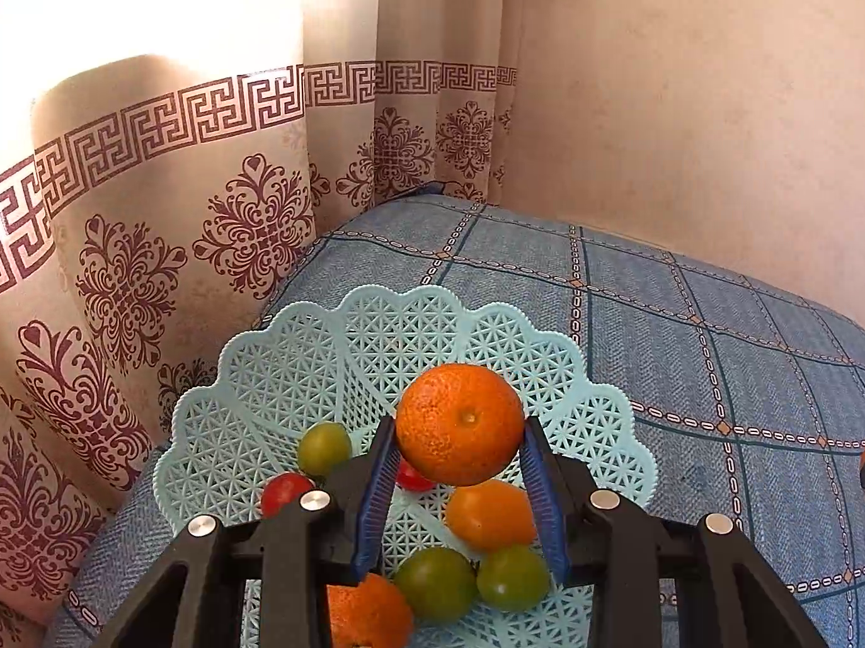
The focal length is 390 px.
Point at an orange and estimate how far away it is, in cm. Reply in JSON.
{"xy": [459, 422], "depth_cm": 10.2}
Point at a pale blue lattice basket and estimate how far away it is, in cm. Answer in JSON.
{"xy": [343, 363], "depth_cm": 21.8}
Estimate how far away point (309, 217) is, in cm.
35.6
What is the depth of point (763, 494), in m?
0.190
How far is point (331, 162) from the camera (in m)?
0.392
